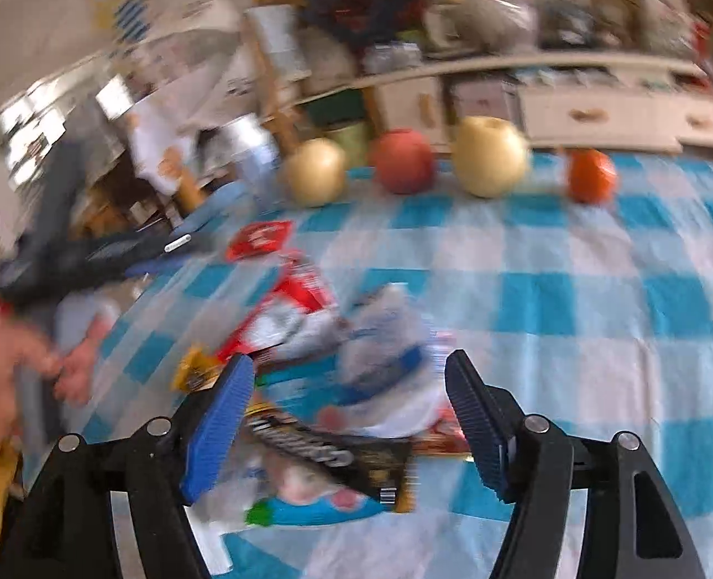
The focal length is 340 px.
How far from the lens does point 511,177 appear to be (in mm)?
285

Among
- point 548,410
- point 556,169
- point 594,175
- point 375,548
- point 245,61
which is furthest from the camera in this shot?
point 245,61

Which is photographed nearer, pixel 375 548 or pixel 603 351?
pixel 375 548

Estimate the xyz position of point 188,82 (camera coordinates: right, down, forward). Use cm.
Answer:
(-70.4, -85.3, 110.0)

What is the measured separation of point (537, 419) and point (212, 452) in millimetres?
86

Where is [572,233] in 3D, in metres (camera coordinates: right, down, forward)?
(0.181, -0.044, 0.241)

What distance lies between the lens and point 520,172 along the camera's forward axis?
11.14 inches

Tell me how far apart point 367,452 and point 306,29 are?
66.51 inches

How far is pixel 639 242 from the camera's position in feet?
0.67

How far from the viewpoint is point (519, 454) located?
69 millimetres

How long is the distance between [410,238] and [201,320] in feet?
0.72

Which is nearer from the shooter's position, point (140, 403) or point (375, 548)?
point (375, 548)

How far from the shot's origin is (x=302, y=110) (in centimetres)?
144.9

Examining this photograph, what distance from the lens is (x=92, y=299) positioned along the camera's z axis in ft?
0.60

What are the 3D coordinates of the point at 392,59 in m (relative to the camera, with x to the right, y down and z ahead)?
(0.141, -0.868, 1.077)

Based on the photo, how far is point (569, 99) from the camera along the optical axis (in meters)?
0.92

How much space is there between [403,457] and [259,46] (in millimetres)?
1428

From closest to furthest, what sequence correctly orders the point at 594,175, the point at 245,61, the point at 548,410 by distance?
1. the point at 548,410
2. the point at 594,175
3. the point at 245,61

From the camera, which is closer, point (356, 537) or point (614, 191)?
point (356, 537)

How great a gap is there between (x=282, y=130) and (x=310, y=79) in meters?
0.32

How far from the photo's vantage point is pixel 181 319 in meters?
0.33

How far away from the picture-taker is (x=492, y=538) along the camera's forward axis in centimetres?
12.0

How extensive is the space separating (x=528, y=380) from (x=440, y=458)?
0.219 ft
